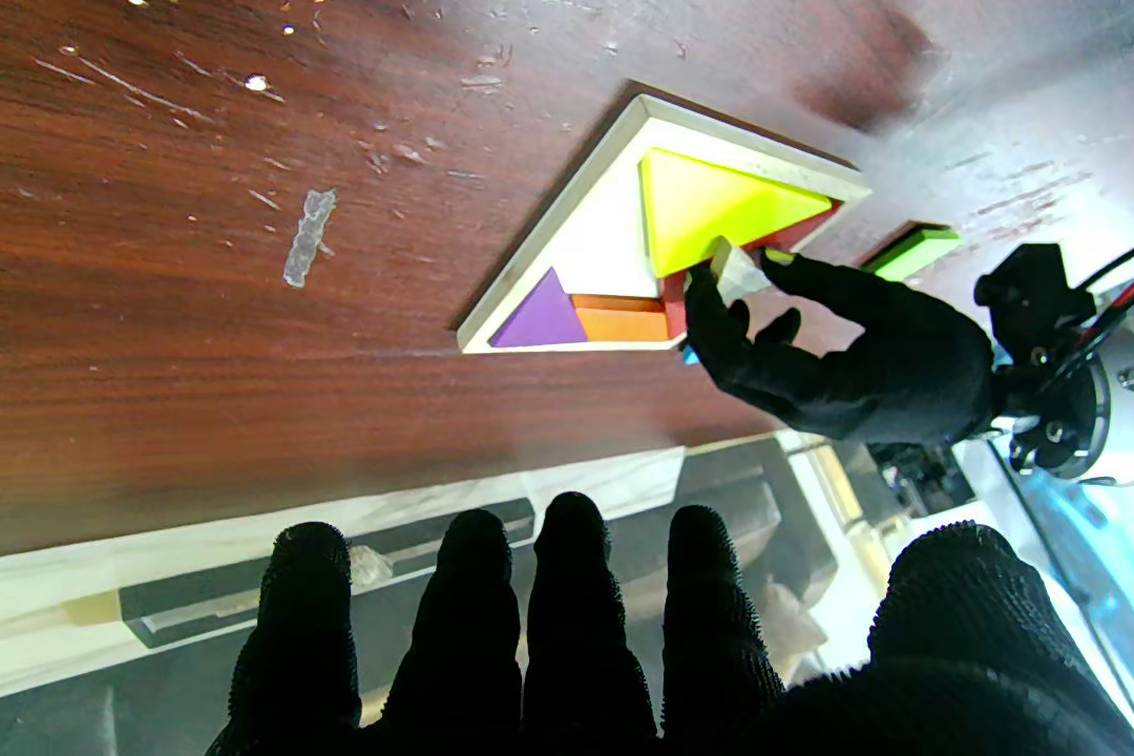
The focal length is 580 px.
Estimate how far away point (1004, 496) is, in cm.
164.2
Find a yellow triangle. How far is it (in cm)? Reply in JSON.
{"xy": [707, 201], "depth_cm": 25.8}
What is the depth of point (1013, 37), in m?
0.23
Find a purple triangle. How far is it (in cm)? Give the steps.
Pixel: (544, 323)
Opposite edges: (491, 339), (572, 303)
Apparent span = sqrt((572 - 491)^2 + (339 - 303)^2) = 89 px
Actual span ≈ 4.7 cm
Distance = focal length * actual span / apparent span = 580 * 4.7 / 89 = 30.6 cm
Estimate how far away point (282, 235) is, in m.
0.20
